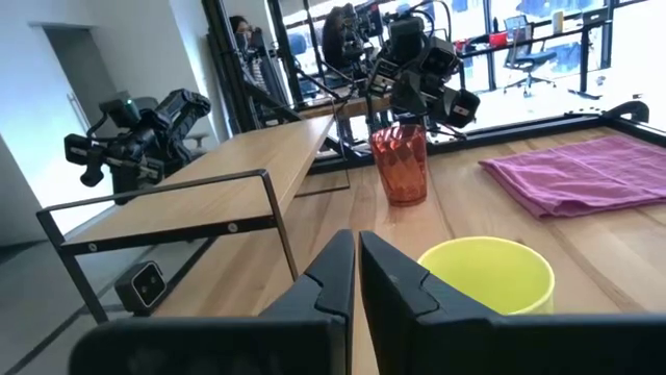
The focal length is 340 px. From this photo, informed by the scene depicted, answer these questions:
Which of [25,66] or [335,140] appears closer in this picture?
[335,140]

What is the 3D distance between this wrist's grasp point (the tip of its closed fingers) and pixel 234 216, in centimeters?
18.3

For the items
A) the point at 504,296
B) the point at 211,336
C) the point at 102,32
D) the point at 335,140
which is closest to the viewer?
the point at 211,336

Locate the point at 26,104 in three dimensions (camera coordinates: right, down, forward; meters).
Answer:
(-2.717, -0.739, 2.977)

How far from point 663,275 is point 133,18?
14.189ft

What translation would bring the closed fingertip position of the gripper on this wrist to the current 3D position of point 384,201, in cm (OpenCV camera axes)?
(8.0, 0.5, 46.8)

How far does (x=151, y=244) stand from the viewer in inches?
10.86

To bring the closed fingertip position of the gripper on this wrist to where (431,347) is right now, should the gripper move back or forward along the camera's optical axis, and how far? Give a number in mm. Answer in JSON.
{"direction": "back", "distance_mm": 52}

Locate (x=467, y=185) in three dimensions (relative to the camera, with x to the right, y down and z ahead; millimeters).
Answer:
(227, -3, 559)

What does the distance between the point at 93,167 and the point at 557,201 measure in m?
0.771

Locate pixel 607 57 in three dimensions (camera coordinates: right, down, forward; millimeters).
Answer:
(3274, -1539, 3957)

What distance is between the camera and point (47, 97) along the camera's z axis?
314.4 cm

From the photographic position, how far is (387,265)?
0.081 m

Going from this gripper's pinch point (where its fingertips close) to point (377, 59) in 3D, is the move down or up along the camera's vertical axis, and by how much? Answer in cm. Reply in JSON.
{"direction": "up", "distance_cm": 22.4}

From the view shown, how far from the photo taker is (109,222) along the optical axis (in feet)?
1.043

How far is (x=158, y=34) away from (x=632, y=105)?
13.029 feet

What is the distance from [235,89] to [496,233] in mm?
604

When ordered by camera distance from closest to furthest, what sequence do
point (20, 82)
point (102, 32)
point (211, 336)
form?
point (211, 336)
point (20, 82)
point (102, 32)

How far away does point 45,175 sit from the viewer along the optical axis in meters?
3.075

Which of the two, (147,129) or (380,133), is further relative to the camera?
(147,129)

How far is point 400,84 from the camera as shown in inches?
20.70

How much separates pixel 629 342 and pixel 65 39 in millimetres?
4562

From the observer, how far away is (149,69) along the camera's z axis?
11.857 ft

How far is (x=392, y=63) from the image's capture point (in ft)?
1.784

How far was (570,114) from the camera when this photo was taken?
72.5cm

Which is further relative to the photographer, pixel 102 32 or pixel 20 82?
pixel 102 32

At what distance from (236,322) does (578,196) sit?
0.521 metres
